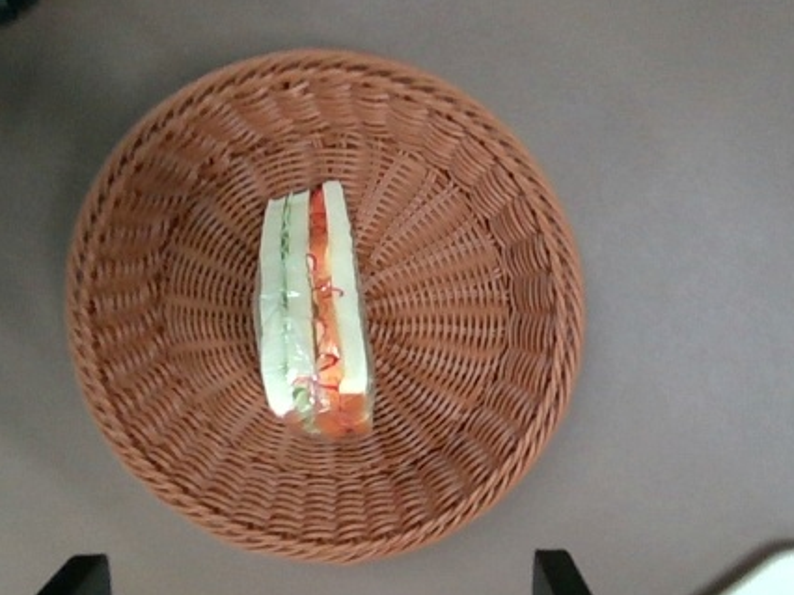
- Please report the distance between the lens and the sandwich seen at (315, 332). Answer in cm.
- Approx. 35.1 centimetres.
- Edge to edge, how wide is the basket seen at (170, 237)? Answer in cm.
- Approx. 28.8 centimetres.
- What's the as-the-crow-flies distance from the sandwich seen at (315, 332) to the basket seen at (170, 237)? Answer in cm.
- Approx. 14.3 centimetres.
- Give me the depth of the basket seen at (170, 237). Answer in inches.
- Approx. 17.2 inches.
